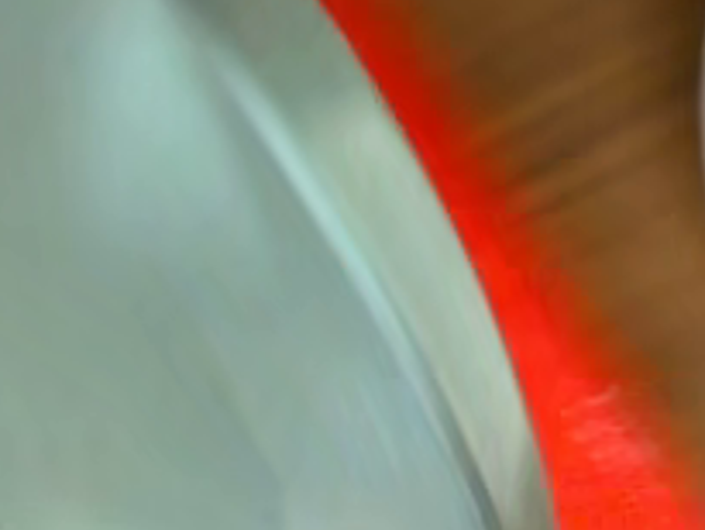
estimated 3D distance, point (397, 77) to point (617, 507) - 12.8 cm
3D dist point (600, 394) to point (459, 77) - 9.0 cm
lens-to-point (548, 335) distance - 28.9 cm
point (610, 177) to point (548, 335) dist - 4.6 cm
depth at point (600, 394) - 28.8 cm
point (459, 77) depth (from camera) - 28.0 cm
